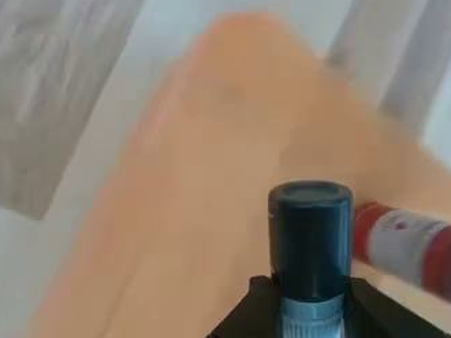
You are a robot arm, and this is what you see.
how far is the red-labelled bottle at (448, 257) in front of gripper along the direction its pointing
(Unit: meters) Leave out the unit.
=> 0.077
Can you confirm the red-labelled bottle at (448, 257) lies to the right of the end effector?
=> yep
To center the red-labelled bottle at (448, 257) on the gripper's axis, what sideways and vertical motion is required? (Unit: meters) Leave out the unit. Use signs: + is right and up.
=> (0.066, -0.027)
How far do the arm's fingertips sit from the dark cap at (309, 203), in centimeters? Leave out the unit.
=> 2.8
